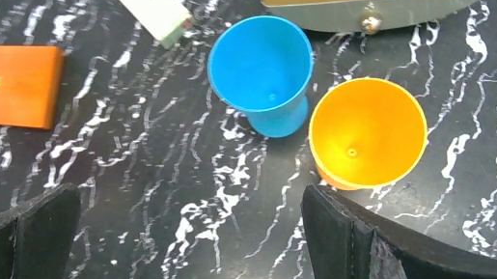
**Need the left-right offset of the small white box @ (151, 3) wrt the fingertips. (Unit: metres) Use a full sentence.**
The lateral shift required before the jaws line up with the small white box @ (151, 3) is 0.064 metres to the left.

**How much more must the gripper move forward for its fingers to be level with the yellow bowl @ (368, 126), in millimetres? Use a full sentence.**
The along-axis distance from the fingertips to the yellow bowl @ (368, 126) works out to 153 millimetres.

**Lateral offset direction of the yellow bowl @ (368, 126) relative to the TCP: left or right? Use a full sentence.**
To reach the yellow bowl @ (368, 126), the hand has to go right.

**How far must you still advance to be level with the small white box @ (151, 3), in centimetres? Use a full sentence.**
Ignoring sideways offset, the small white box @ (151, 3) is ahead of the fingertips along the gripper's pointing direction by 37.8 centimetres.

